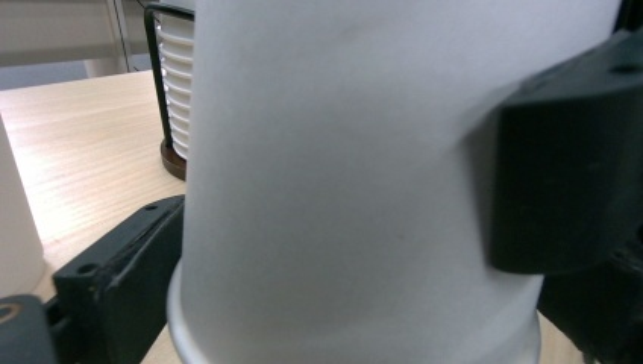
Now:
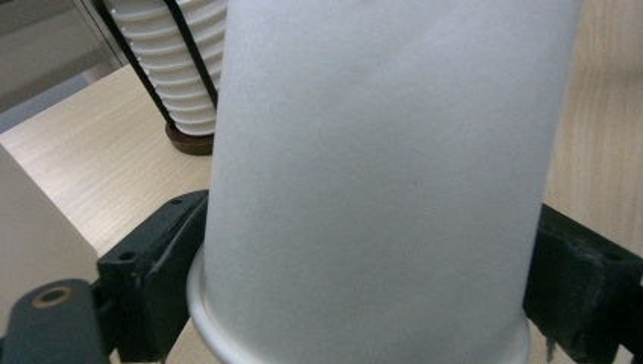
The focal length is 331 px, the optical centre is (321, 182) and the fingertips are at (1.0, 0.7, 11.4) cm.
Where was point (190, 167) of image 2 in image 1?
[173, 189]
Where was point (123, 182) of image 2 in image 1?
[98, 183]
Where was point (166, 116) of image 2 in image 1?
[167, 133]
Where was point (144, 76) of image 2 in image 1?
[162, 91]
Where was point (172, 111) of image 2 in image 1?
[174, 131]
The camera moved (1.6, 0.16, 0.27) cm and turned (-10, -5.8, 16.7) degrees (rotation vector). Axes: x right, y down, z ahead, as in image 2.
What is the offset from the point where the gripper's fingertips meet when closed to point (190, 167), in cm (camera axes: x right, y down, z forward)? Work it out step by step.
In image 1: (173, 189)
Lens distortion: small
With the camera's turn undone = (173, 189) rotated by (10, 5.8, -16.7) degrees = (211, 169)
Disparity in x = 211 - 190 = 21 px
Pixels from centre = 211 - 321 = -110 px
Depth = (focal length × move right - pixels from centre × move ahead) / disparity = (331 × 1.6 - (-110) × 0.27) / 21 = (529.6 - (-29.7)) / 21 = 559.3 / 21 = 26.6 cm
Right of the camera = (x - centre x) × depth / focal length = (190 - 321) × 26.6 / 331 = -10.5 cm
Down from the camera = (y - centre y) × depth / focal length = (167 - 182) × 26.6 / 331 = -1.2 cm
Offset = (right, down, depth) - fingertips = (-10.5, -1.2, 26.6) - (1.0, 0.7, 11.4) = (-11.5, -1.9, 15.2) cm
If I closed now, would that point be between the fingertips? no
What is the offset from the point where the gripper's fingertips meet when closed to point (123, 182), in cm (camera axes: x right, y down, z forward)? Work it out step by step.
In image 1: (98, 183)
Lens distortion: small
With the camera's turn undone = (98, 183) rotated by (10, 5.8, -16.7) degrees = (145, 183)
Disparity in x = 145 - 123 = 22 px
Pixels from centre = 145 - 321 = -176 px
Depth = (focal length × move right - pixels from centre × move ahead) / disparity = (331 × 1.6 - (-176) × 0.27) / 22 = (529.6 - (-47.52)) / 22 = 577.12 / 22 = 26.2 cm
Right of the camera ≈ -15.8 cm
Down from the camera ≈ 0.0 cm
Offset = (right, down, depth) - fingertips = (-15.8, 0.0, 26.2) - (1.0, 0.7, 11.4) = (-16.8, -0.7, 14.8) cm
If I closed now, would that point be between the fingertips? no
